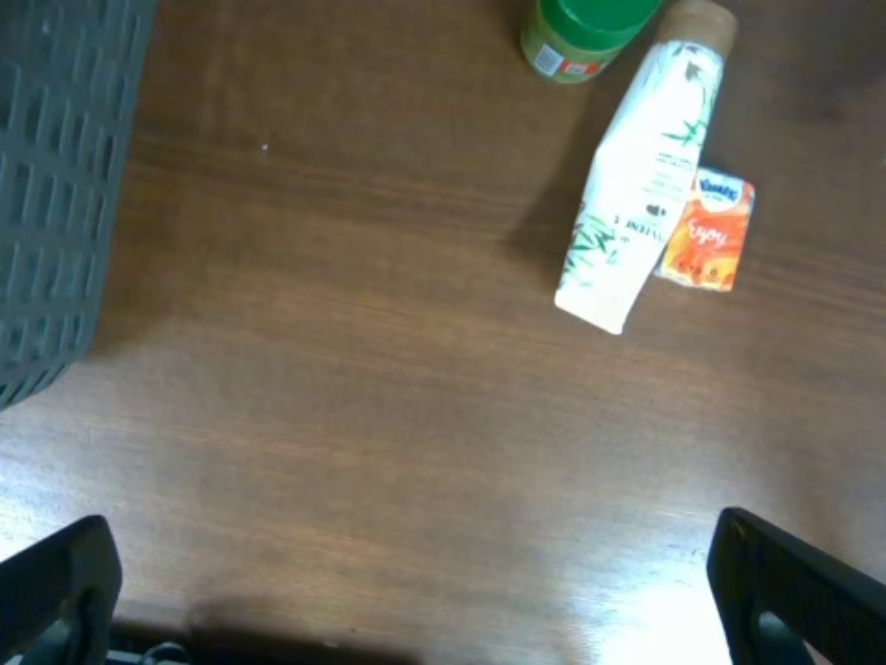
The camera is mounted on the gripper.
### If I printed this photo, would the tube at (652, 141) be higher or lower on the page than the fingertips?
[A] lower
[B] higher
B

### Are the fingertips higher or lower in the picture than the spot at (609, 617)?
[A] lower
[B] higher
B

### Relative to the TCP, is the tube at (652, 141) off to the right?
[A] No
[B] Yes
B

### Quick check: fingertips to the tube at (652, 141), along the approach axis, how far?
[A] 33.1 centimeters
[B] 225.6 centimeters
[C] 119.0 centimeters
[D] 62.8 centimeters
A

